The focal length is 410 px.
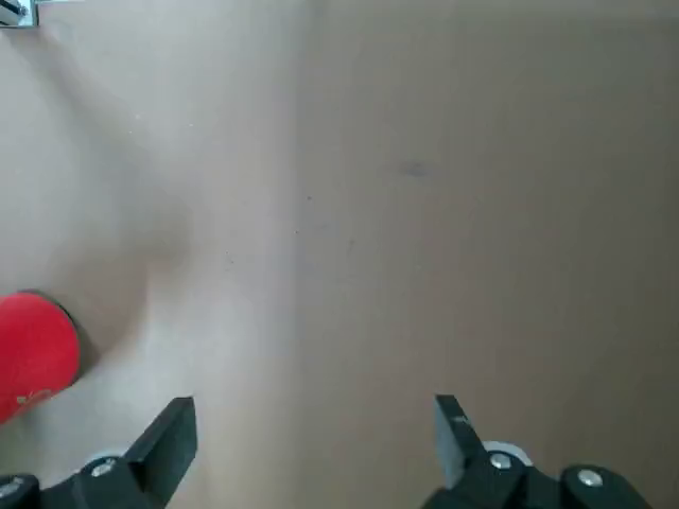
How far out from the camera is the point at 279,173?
62.6 cm

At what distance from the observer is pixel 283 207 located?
24.86 inches

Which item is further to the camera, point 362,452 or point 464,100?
point 362,452

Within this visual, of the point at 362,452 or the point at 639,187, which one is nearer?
the point at 639,187

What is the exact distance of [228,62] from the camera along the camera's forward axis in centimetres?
61.4

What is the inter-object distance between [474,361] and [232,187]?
0.46 m

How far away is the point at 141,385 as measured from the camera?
2.251 feet

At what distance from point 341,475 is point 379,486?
0.07 metres

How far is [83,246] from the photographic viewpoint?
26.22 inches

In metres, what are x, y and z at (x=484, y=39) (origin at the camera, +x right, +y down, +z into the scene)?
(0.204, -0.308, 0.580)

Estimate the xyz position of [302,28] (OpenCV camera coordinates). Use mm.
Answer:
(-56, -335, 599)

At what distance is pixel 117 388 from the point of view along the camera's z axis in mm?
691

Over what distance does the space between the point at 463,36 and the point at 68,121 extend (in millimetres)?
617

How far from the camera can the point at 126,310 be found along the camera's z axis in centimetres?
67.3

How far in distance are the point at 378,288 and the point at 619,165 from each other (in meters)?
0.39

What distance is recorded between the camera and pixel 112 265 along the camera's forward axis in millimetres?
666
